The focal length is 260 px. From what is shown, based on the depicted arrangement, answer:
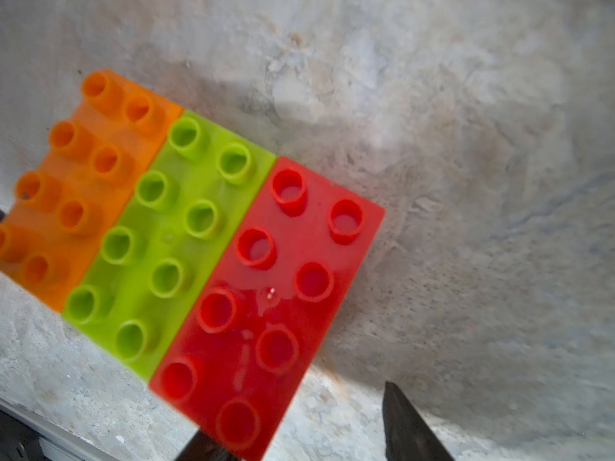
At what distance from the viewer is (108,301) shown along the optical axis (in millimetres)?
68

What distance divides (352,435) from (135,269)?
0.104m

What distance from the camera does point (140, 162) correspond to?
0.243ft

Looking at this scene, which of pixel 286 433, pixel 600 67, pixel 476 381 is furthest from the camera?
pixel 286 433

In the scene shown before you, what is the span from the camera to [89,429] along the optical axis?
0.630 ft

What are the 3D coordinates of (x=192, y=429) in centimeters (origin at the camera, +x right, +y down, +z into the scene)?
(-6.6, 10.7, 14.7)

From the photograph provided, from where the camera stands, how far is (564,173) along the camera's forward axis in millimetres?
66

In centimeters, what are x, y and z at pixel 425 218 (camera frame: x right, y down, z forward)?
(3.6, -0.3, 7.9)

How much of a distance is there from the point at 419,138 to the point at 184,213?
0.218 feet

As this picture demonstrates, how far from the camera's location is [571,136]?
0.064 metres

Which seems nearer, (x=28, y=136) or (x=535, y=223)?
(x=535, y=223)

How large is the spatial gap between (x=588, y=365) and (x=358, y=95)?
99mm

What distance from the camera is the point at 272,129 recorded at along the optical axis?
3.53 inches

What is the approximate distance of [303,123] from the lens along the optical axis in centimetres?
8.6

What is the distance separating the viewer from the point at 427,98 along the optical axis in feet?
0.238

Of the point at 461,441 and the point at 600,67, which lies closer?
the point at 600,67

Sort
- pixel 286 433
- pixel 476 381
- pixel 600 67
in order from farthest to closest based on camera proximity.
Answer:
pixel 286 433
pixel 476 381
pixel 600 67

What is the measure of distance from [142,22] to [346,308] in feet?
0.392

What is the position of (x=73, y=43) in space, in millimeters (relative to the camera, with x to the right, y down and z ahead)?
(-93, -70, 110)

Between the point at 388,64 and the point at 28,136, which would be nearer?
the point at 388,64

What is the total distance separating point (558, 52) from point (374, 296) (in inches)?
2.93

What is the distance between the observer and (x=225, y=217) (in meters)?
0.067

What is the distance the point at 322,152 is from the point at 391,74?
0.027 metres
